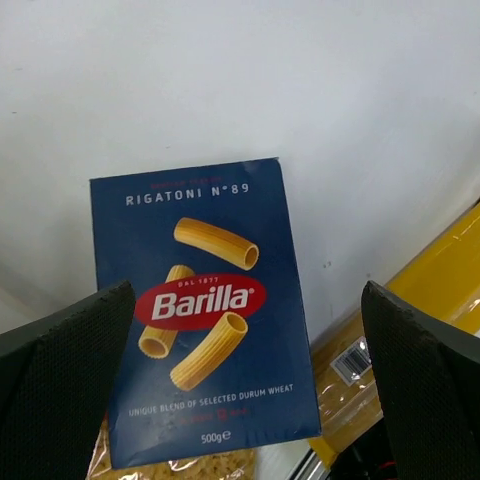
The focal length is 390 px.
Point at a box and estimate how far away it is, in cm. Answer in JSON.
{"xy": [215, 377], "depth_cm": 25.6}
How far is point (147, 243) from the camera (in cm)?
27.0
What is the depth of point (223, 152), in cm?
35.7
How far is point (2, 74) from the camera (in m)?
0.348
